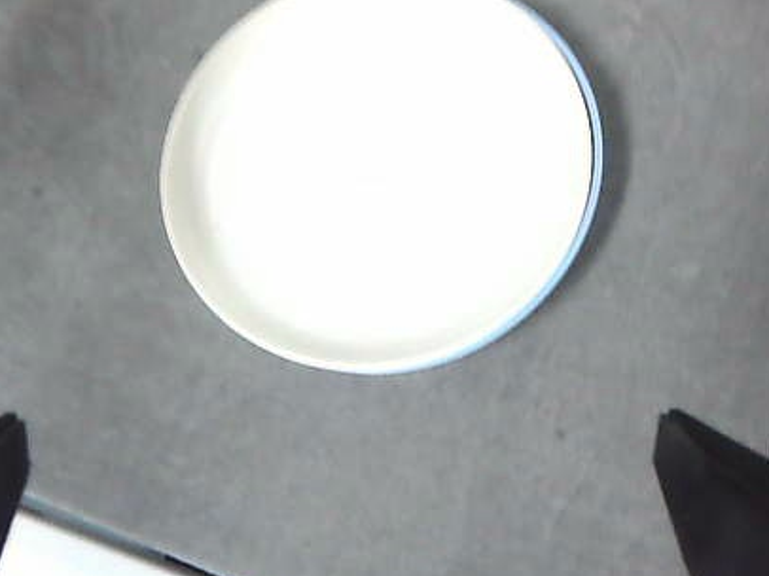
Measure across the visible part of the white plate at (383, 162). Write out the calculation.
True span ≈ 21.6 cm
Edge pixels: (161, 170), (599, 170)
Apparent span = 599 - 161 = 438 px
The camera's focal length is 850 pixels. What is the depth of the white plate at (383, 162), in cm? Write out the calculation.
Depth = focal length * true span / apparent span = 850 * 21.6 / 438 = 41.9 cm
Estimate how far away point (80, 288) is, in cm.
46.1
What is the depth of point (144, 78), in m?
0.485
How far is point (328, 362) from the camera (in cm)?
39.4
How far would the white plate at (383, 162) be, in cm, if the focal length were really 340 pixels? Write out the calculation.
Depth = focal length * true span / apparent span = 340 * 21.6 / 438 = 16.8 cm
